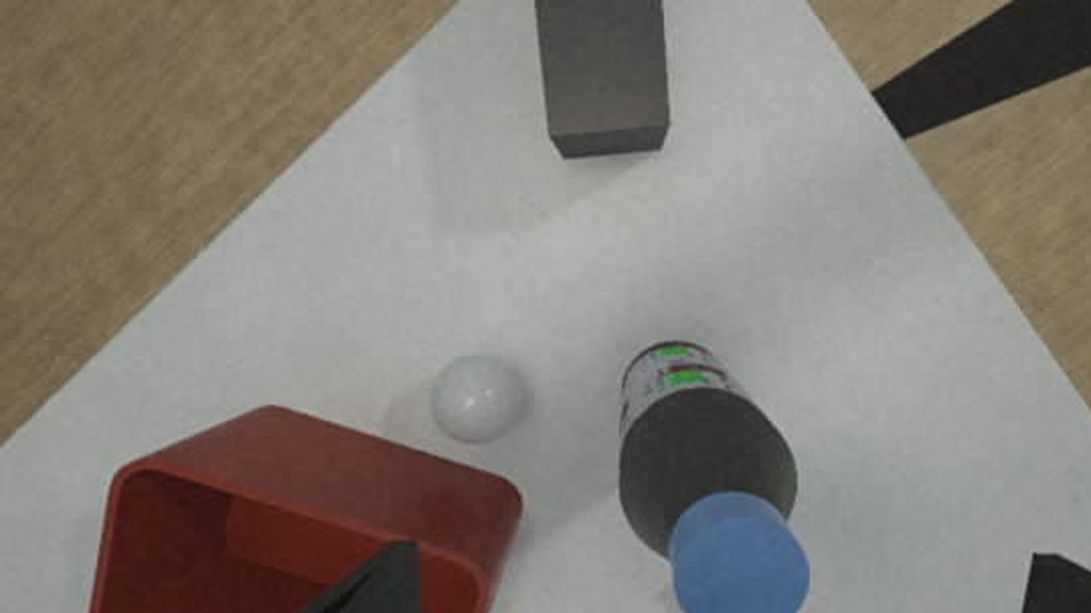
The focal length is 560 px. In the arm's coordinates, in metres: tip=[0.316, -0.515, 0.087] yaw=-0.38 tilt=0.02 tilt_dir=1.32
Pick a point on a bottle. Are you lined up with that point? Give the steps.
Bottle: pixel (715, 462)
Where the gripper would land: (678, 439)
Error right in the picture ≈ 0.008 m
Error up in the picture ≈ -0.002 m
Picture right, in the arm's axes = (cos(yaw), sin(yaw)) = (cos(-0.38), sin(-0.38)) = (0.929, -0.371)
Picture up, in the arm's axes = (-sin(yaw), cos(yaw)) = (0.371, 0.929)
Move = error right × picture right + error up × picture up = 0.008 × (0.929, -0.371) + (-0.002) × (0.371, 0.929) = (0.007, -0.005) m
Goal = tip + move = (0.316, -0.515) + (0.007, -0.005) = (0.323, -0.520) m
Length of the move = √(0.007² + (-0.005)²) = 0.009 m
Lined up (within 0.02 m)? 0.009 < 0.02, so yes
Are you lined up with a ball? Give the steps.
Ball: pixel (474, 399)
Where the gripper would land: (678, 439)
Error right in the picture ≈ -0.080 m
Error up in the picture ≈ -0.013 m (measured parallel to the ground, though from here the point appears above the landing spot)
Picture right, in the arm's axes = (cos(yaw), sin(yaw)) = (cos(-0.38), sin(-0.38)) = (0.929, -0.371)
Picture up, in the arm's axes = (-sin(yaw), cos(yaw)) = (0.371, 0.929)
Move = error right × picture right + error up × picture up = -0.080 × (0.929, -0.371) + (-0.013) × (0.371, 0.929) = (-0.079, 0.018) m
Goal = tip + move = (0.316, -0.515) + (-0.079, 0.018) = (0.237, -0.497) m
Length of the move = √((-0.079)² + 0.018²) = 0.081 m
Lined up (within 0.02 m)? 0.081 ≥ 0.02, so no
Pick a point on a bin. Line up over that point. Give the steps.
Bin: pixel (268, 563)
Where the gripper would land: (678, 439)
Error right in the picture ≈ -0.207 m
Error up in the picture ≈ -0.117 m
Picture right, in the arm's axes = (cos(yaw), sin(yaw)) = (cos(-0.38), sin(-0.38)) = (0.929, -0.371)
Picture up, in the arm's axes = (-sin(yaw), cos(yaw)) = (0.371, 0.929)
Move = error right × picture right + error up × picture up = -0.207 × (0.929, -0.371) + (-0.117) × (0.371, 0.929) = (-0.236, -0.032) m
Goal = tip + move = (0.316, -0.515) + (-0.236, -0.032) = (0.080, -0.547) m
Length of the move = √((-0.236)² + (-0.032)²) = 0.238 m
Lined up to begin with (within 0.02 m)? 0.238 ≥ 0.02, so no
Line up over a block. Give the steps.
Block: pixel (604, 75)
Where the gripper would land: (678, 439)
Error right in the picture ≈ -0.024 m
Error up in the picture ≈ 0.115 m
Picture right, in the arm's axes = (cos(yaw), sin(yaw)) = (cos(-0.38), sin(-0.38)) = (0.929, -0.371)
Picture up, in the arm's axes = (-sin(yaw), cos(yaw)) = (0.371, 0.929)
Move = error right × picture right + error up × picture up = -0.024 × (0.929, -0.371) + 0.115 × (0.371, 0.929) = (0.020, 0.116) m
Goal = tip + move = (0.316, -0.515) + (0.020, 0.116) = (0.336, -0.399) m
Length of the move = √(0.020² + 0.116²) = 0.118 m
Lined up to begin with (within 0.02 m)? 0.118 ≥ 0.02, so no
